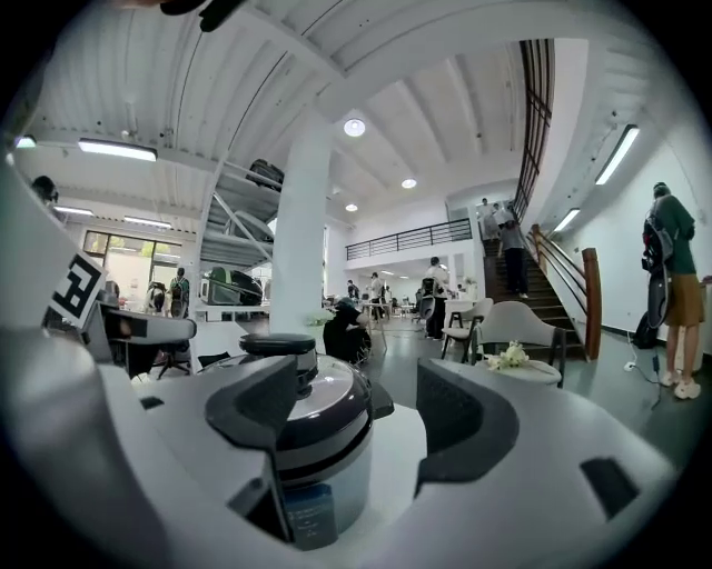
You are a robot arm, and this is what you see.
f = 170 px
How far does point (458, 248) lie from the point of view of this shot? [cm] Approx. 527 cm
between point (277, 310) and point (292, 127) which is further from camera Point (292, 127)
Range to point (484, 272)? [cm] Approx. 182 cm
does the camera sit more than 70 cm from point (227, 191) Yes
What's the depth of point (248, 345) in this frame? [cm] Approx. 17 cm
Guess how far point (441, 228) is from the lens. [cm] Approx. 578 cm
